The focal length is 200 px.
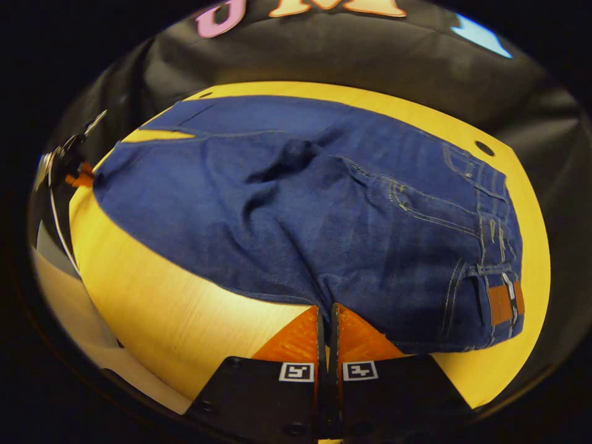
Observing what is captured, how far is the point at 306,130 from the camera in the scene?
0.260m

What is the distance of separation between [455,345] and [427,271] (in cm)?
8.7

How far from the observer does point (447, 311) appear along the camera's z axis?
0.375ft

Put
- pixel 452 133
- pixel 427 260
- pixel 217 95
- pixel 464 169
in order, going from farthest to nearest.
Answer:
pixel 217 95 > pixel 452 133 > pixel 464 169 > pixel 427 260

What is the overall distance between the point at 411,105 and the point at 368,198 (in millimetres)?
388

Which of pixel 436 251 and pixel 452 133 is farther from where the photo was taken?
pixel 452 133

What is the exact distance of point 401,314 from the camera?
12.3cm

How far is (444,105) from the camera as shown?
0.328 meters

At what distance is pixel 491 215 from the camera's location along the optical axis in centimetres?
15.1

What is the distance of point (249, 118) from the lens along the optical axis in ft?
1.012

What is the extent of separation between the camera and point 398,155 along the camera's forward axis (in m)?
0.217

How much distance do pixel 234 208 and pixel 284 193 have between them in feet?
0.180

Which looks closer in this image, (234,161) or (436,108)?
(234,161)

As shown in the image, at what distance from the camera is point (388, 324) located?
0.396 ft

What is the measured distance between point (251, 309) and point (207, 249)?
80mm

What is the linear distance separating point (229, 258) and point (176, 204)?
127mm

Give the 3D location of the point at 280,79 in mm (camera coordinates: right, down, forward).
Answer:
(-75, -511, 477)

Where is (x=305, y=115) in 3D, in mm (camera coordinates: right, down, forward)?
(9, -203, 288)

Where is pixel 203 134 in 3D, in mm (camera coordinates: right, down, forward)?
(-175, -180, 302)

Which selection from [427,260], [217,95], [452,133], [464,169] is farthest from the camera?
[217,95]

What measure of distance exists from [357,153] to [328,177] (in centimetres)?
6.2

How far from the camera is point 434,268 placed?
137 mm

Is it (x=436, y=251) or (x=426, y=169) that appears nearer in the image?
(x=436, y=251)
